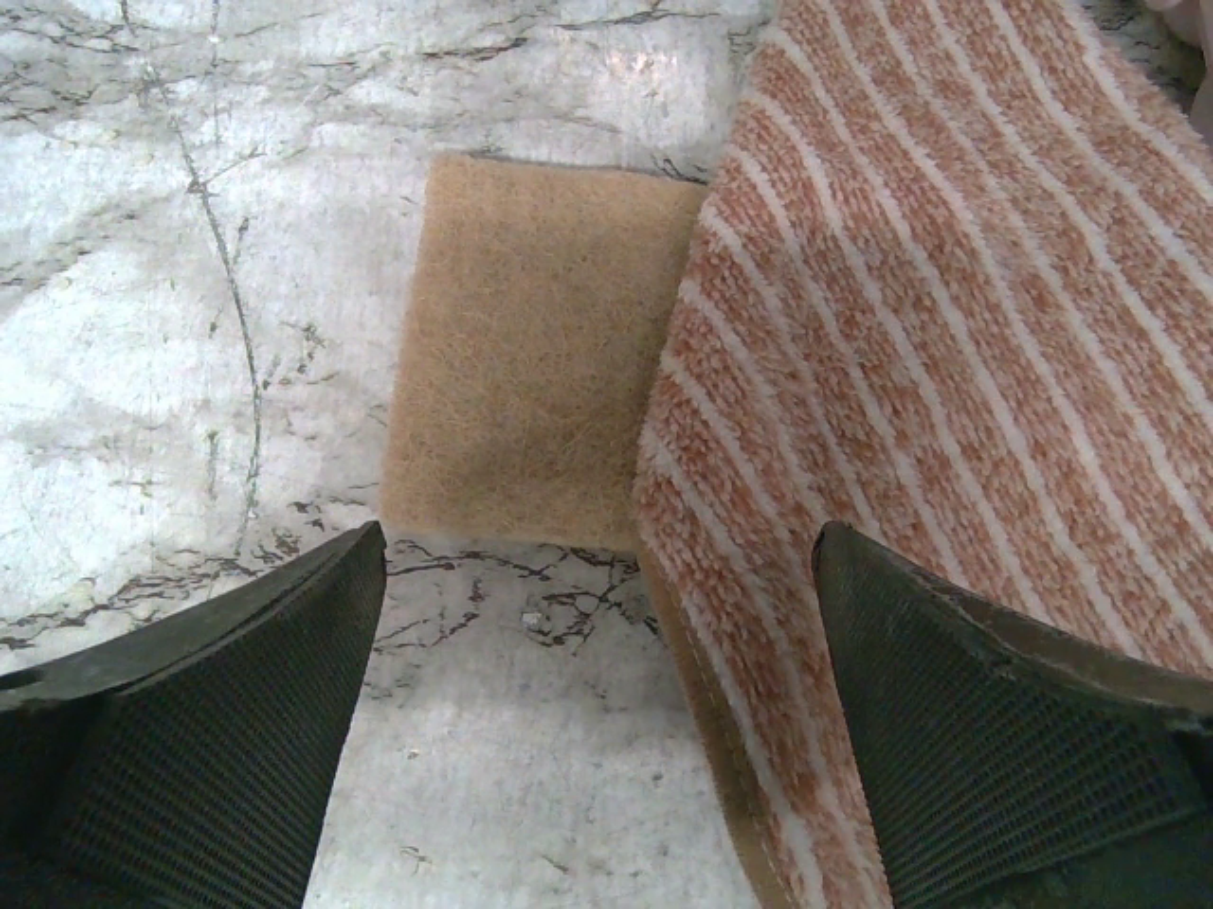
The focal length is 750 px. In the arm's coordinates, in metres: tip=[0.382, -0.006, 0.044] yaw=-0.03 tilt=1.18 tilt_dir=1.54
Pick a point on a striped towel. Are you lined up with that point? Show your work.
Striped towel: pixel (941, 341)
Spot straight below the gripper: (586, 573)
Gap right in the image ≈ 0.080 m
Gap up in the image ≈ 0.047 m
Image right, in the arm's axes = (cos(yaw), sin(yaw)) = (cos(-0.03), sin(-0.03)) = (1.000, -0.030)
Image up, in the arm's axes = (-sin(yaw), cos(yaw)) = (0.030, 1.000)
Move = gap right * image right + gap up * image up = 0.080 * (1.000, -0.030) + 0.047 * (0.030, 1.000) = (0.081, 0.045) m
Goal = tip + move = (0.382, -0.006) + (0.081, 0.045) = (0.463, 0.039) m
Distance to move = sqrt(0.081^2 + 0.045^2) = 0.093 m
Lined up (within 0.02 m)? 0.093 >= 0.02, so no
